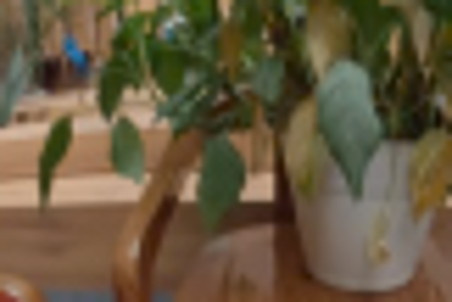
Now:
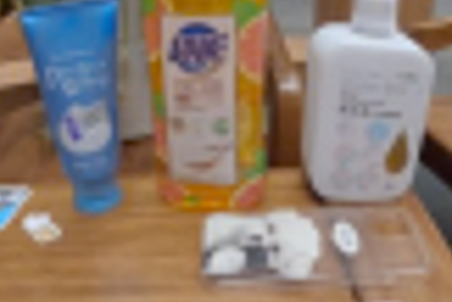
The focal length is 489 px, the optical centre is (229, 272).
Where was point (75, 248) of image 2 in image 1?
out of view
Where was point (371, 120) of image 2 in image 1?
out of view
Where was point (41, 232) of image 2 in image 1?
out of view
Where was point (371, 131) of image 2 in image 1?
out of view
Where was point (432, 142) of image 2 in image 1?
out of view
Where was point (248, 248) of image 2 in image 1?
out of view
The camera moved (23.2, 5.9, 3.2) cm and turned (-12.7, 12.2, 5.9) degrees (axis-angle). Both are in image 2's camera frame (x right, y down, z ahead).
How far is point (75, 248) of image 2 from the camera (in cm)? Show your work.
Same point in image 1: out of view, so can't triangulate
Depth by eye ~ 33.4 cm
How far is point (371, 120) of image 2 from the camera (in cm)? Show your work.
Same point in image 1: out of view, so can't triangulate
Depth by eye ~ 32.2 cm
